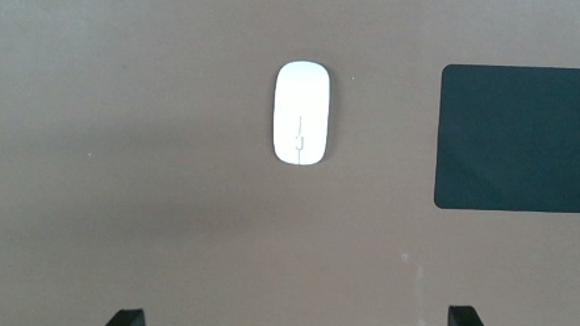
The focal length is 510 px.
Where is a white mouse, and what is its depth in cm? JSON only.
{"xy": [303, 88], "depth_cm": 54.1}
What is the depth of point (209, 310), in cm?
60.1
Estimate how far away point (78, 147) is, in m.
0.57
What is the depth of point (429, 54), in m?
0.55
